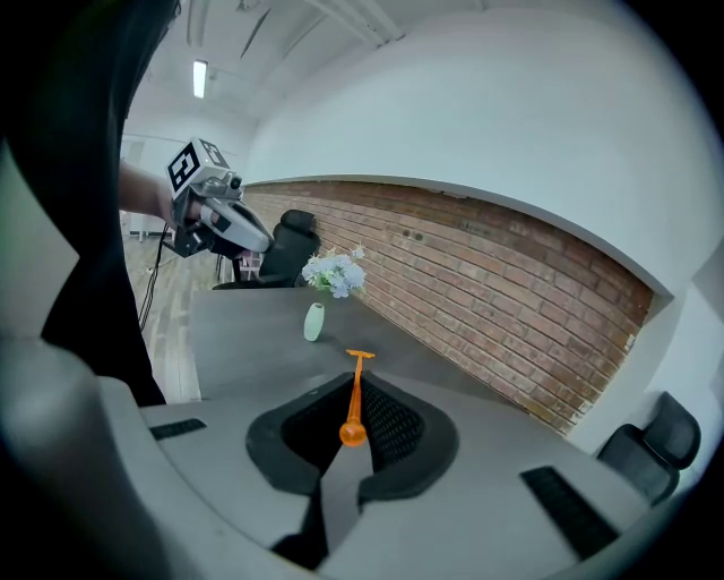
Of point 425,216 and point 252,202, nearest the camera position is point 425,216.
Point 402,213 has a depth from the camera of 82.4 centimeters.
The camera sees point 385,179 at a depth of 77.2 centimeters.
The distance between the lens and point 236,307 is 53.9 centimeters.
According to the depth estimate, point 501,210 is 53.5 centimeters from the camera.
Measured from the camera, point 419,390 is 47.2 centimeters away.
